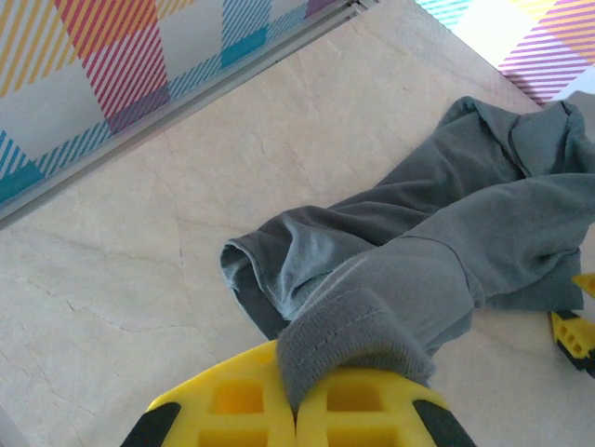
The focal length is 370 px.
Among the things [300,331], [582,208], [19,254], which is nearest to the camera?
[300,331]

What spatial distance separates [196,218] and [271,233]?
8.2 cm

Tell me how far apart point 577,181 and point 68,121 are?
54.7cm

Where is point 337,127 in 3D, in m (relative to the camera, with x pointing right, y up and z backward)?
(0.055, 0.120, -0.449)

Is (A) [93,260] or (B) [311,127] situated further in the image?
(B) [311,127]

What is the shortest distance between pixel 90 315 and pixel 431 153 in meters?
0.403

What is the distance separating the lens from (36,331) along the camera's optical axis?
1.018 ft

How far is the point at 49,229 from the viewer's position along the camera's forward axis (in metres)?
0.342

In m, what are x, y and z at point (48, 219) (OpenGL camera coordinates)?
(-0.233, 0.005, -0.346)

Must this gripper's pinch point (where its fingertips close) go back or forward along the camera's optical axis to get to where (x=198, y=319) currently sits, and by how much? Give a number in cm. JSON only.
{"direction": "forward", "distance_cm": 24.5}

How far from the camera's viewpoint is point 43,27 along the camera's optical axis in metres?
0.284

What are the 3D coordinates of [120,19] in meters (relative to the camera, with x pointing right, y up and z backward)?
(-0.156, 0.186, -0.328)

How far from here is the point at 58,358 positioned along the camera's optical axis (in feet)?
1.004

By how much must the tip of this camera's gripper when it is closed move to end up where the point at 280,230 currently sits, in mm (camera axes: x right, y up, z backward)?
(-12, 30, -263)

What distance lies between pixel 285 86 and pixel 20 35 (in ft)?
0.890

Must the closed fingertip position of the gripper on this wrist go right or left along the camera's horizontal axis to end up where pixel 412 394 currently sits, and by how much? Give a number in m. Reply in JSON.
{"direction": "right", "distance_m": 0.021}

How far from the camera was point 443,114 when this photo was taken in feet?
1.606

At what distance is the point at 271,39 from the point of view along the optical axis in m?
0.535

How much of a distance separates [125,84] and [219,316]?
266 millimetres

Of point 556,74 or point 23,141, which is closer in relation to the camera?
point 23,141

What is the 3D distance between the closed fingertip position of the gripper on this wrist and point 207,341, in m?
0.262

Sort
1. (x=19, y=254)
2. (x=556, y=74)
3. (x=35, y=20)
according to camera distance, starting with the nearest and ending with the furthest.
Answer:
(x=35, y=20)
(x=19, y=254)
(x=556, y=74)

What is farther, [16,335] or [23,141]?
[23,141]

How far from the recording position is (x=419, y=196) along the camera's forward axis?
41.8cm

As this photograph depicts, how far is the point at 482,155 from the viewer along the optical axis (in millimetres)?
460

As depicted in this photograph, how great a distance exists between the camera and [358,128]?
454 mm

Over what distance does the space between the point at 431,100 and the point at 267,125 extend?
0.235 m
